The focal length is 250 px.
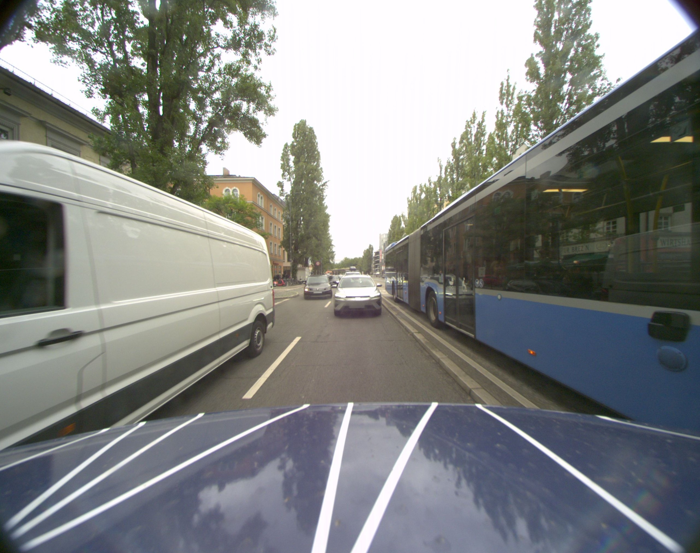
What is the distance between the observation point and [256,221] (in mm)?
35625

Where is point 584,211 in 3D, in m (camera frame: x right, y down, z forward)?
(2.86, -0.79, 3.03)

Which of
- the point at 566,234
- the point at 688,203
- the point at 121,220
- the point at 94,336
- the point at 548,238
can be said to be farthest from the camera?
the point at 548,238

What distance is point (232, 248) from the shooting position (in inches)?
165

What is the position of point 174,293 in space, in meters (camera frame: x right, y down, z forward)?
(-1.91, 0.19, 2.72)

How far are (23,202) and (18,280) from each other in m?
0.57

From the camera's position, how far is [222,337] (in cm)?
355

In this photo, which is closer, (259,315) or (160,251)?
(160,251)

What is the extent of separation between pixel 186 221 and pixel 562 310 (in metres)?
4.26

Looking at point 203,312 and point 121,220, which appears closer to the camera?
point 121,220

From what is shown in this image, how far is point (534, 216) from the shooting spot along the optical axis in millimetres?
4939

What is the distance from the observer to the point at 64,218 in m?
1.78

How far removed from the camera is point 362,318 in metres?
9.12

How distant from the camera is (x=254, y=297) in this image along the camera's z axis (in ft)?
15.7

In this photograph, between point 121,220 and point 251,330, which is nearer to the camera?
point 121,220

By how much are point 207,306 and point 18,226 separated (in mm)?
1875

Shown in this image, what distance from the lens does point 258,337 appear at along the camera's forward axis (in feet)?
16.2

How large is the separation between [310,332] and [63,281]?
233 inches

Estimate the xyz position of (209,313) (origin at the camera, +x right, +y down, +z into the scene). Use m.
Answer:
(-1.84, 0.48, 3.27)

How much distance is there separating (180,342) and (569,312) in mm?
3871

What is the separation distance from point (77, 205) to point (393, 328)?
6922 mm

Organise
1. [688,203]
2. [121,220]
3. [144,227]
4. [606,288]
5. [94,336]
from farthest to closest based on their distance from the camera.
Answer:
[606,288] > [688,203] > [144,227] > [121,220] > [94,336]

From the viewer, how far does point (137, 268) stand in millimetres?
2292
